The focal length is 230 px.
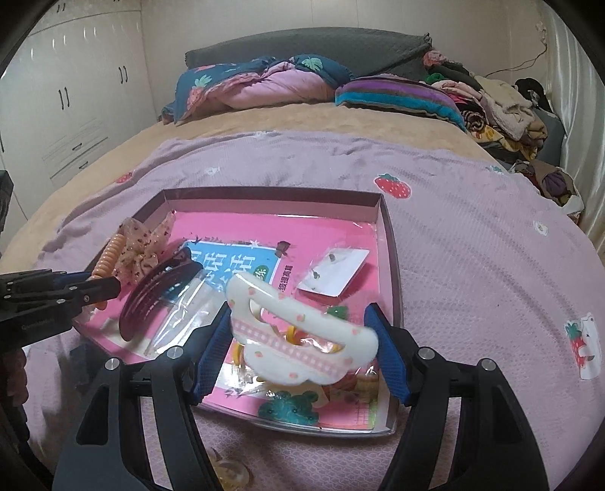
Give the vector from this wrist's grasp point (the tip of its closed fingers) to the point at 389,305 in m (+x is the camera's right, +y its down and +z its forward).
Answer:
(0.062, 0.004, 0.024)

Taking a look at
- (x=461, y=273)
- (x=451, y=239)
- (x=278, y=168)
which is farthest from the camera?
(x=278, y=168)

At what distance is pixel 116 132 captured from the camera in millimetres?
1612

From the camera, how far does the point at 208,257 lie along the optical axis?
0.227m

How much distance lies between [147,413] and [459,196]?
444mm

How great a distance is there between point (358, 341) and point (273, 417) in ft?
0.292

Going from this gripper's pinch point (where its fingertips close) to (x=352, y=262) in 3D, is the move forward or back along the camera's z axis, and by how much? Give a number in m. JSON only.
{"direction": "forward", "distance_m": 0.061}

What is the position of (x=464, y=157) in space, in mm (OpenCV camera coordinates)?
(396, -220, 427)

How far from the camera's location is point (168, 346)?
141 mm

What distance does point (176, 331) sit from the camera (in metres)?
0.148

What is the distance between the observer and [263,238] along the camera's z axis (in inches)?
9.72

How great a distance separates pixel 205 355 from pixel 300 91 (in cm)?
123.2

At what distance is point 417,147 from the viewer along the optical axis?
474 mm

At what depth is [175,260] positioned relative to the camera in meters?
0.190

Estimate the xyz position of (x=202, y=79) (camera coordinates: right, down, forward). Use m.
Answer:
(-0.527, -0.906, 0.913)

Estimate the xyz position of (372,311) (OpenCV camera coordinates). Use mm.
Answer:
(35, 31, 106)

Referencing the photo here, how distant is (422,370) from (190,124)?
1287 millimetres

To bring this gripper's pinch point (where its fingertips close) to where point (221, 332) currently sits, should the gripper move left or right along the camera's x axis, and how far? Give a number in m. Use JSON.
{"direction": "left", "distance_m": 0.034}

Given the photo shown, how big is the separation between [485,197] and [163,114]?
168.7cm

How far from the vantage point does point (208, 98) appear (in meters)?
0.959

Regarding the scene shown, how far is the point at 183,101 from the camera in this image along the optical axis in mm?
977

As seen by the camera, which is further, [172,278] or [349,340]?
[172,278]

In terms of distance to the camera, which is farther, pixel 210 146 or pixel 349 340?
pixel 210 146

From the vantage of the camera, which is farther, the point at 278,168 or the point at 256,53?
the point at 256,53

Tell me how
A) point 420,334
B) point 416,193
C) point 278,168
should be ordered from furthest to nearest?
point 278,168, point 416,193, point 420,334

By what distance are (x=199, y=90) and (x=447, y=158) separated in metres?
1.168

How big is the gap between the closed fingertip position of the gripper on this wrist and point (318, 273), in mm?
66
